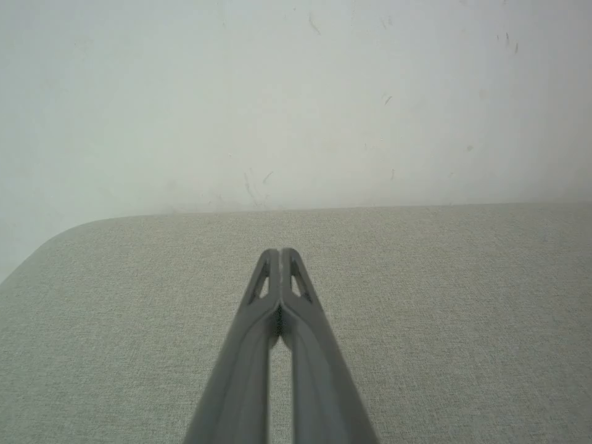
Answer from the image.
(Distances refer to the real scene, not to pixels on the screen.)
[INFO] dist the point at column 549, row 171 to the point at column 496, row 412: 533 millimetres
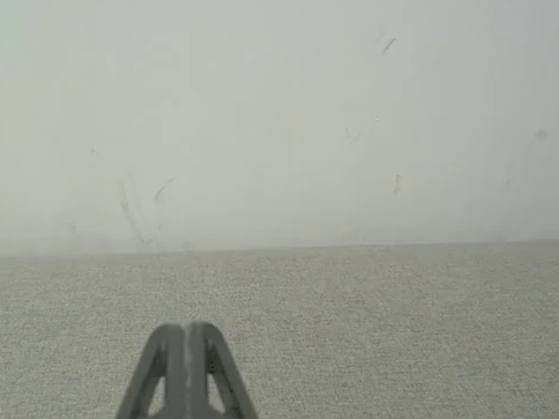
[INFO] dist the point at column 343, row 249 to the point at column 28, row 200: 314 millimetres
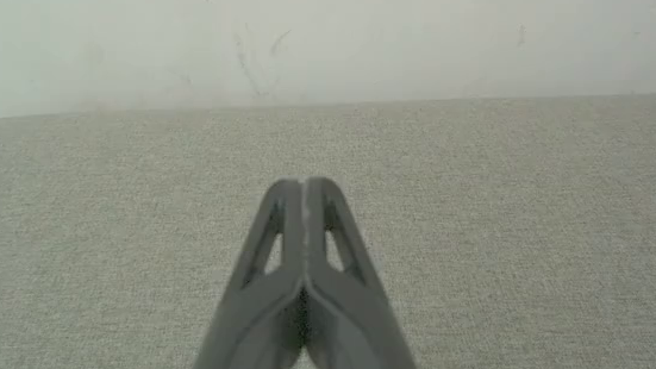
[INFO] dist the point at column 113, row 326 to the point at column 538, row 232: 208 millimetres
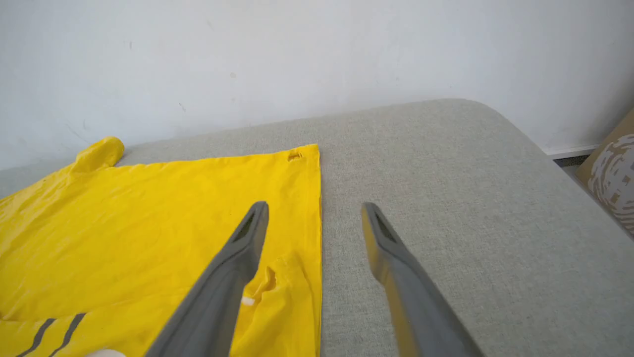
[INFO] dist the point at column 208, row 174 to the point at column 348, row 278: 217 millimetres
